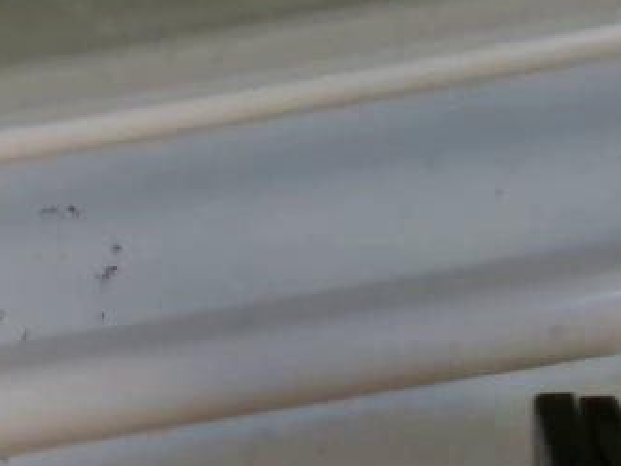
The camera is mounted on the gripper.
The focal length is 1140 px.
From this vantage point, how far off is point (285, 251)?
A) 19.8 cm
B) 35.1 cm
B) 35.1 cm
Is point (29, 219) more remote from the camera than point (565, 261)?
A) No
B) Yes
B) Yes
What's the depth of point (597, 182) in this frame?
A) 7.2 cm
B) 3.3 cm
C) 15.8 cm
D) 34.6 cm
D) 34.6 cm
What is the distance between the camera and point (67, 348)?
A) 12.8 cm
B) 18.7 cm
B) 18.7 cm
